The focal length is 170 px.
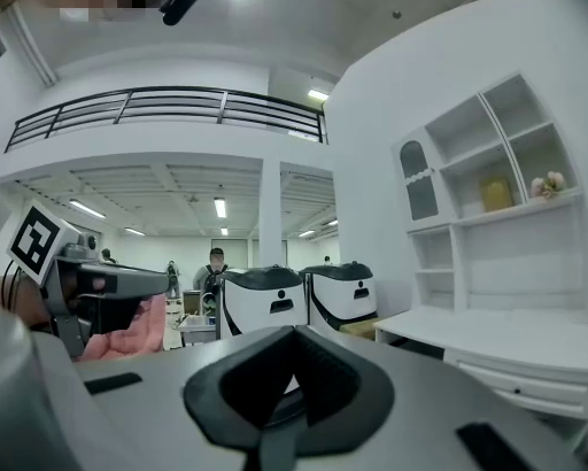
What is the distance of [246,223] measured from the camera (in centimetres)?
505.8

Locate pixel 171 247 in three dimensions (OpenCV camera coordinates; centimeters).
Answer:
(-402.6, 36.7, 502.0)

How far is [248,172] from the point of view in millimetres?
2668

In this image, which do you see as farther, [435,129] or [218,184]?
[218,184]

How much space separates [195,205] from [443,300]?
431.9 cm

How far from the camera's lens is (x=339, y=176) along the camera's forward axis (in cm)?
218.5

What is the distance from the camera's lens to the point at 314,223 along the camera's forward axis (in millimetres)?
5262

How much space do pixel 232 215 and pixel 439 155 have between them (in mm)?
4308

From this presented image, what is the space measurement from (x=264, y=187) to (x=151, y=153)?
4.586ft

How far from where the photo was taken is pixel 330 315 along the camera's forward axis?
3.877 ft

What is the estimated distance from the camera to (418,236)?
100.9 centimetres

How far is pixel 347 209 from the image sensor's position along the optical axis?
6.629 feet

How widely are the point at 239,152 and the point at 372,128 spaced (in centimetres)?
148.9

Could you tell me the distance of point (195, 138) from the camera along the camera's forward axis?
171.6cm

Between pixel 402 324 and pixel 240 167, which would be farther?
pixel 240 167

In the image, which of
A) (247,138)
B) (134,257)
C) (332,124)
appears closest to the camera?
(247,138)

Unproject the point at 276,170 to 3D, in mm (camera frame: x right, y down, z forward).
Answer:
(-211, -777, 2009)

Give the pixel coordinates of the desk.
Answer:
[519, 349]
